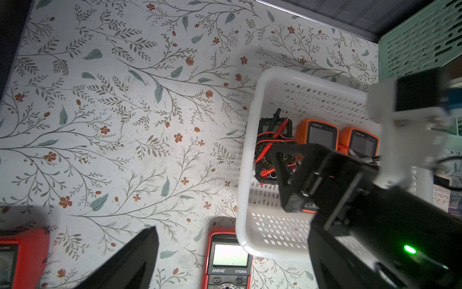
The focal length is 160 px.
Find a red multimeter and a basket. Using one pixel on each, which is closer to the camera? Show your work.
Red multimeter: at (228, 259), depth ≈ 28.7 cm
Basket: at (253, 112), depth ≈ 23.9 cm
Compare the depths: 23.9 < 28.7
Closer to the camera: basket
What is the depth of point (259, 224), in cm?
28.2
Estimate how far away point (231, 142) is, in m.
0.335
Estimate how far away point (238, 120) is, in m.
0.342
